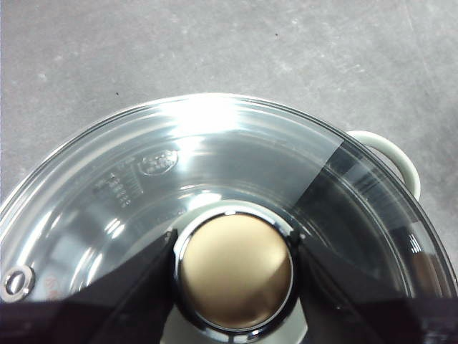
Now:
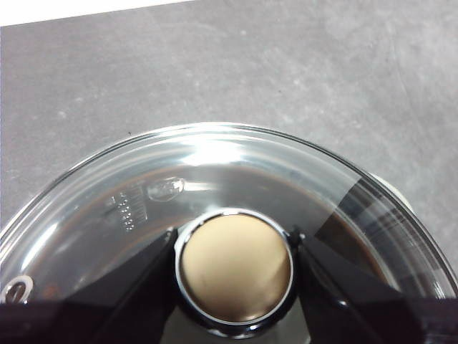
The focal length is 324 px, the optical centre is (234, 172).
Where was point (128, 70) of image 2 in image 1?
[108, 19]
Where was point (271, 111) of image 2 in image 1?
[268, 59]
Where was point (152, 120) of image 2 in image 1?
[139, 77]
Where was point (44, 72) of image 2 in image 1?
[16, 28]
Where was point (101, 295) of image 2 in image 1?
on the gripper
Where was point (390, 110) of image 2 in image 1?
[396, 49]
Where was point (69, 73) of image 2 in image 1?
[44, 28]
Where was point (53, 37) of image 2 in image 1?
out of view
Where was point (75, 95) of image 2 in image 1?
[53, 54]
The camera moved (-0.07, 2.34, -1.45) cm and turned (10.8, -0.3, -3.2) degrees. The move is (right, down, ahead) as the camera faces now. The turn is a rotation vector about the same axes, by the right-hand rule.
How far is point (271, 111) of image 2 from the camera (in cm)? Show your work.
Match in image 1: (268, 59)
Lens distortion: small
Corrected for the turn = (268, 59) rotated by (-10.8, 0.3, 3.2) degrees = (272, 126)
Disparity in y = 126 - 111 = 15 px
Pixels from centre = 126 - 172 = -46 px
Depth = (focal length * move down - pixels from centre * move ahead) / disparity = (324 * 2.34 - (-46) * (-1.45)) / 15 = (758.16 - 66.7) / 15 = 691.46 / 15 = 46.1 cm
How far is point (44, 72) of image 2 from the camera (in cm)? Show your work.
Match in image 1: (16, 28)
Lens distortion: small
Corrected for the turn = (16, 28) rotated by (-10.8, 0.3, 3.2) degrees = (39, 86)
Disparity in y = 86 - 72 = 14 px
Pixels from centre = 86 - 172 = -86 px
Depth = (focal length * move down - pixels from centre * move ahead) / disparity = (324 * 2.34 - (-86) * (-1.45)) / 14 = (758.16 - 124.7) / 14 = 633.46 / 14 = 45.2 cm
